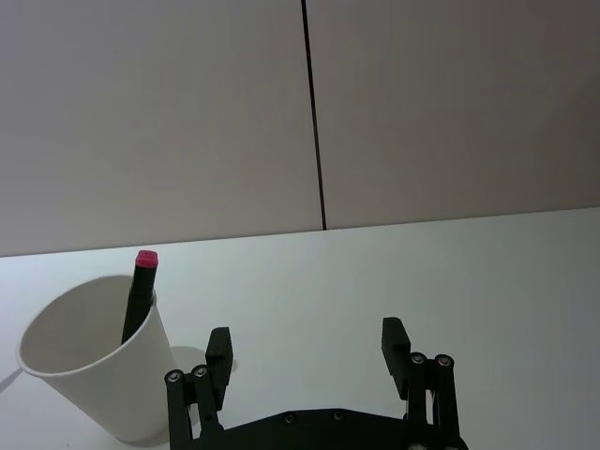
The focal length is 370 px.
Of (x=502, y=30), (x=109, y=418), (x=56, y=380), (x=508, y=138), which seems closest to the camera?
(x=56, y=380)

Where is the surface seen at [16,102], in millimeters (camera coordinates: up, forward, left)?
(139, 414, 319)

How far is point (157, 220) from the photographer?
1.674 feet

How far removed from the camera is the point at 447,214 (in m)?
0.49

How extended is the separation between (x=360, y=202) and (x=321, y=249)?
0.265 feet

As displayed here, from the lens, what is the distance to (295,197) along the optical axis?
48.3 cm

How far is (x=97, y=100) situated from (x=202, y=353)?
30.3cm

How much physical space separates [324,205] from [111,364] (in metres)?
0.32

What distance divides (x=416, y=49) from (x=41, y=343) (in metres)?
0.42

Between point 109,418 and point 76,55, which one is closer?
point 109,418

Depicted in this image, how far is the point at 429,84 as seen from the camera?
15.47 inches

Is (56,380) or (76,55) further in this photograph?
(76,55)

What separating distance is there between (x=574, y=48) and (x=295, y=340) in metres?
0.41

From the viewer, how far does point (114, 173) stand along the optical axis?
0.47 meters

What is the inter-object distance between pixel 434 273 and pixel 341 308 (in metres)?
0.12

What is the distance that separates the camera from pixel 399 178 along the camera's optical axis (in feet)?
1.52

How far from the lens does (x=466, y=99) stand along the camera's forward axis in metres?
0.40

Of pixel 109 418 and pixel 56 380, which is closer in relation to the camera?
pixel 56 380

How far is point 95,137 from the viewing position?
0.44 metres

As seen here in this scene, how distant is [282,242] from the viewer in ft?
1.65

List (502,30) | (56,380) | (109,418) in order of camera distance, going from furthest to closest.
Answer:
(502,30), (109,418), (56,380)

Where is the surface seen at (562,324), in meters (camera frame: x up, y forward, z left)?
(-0.098, 0.358, -0.259)

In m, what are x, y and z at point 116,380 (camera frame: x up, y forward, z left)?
(-0.103, 0.243, 0.121)
